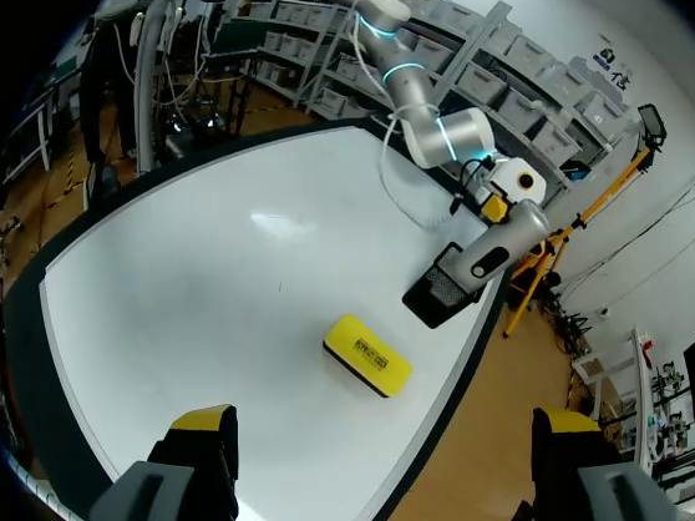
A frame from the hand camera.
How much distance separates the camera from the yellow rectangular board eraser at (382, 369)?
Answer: That's 30.5cm.
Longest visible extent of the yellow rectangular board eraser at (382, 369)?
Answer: I make the yellow rectangular board eraser at (382, 369) about 10.9cm.
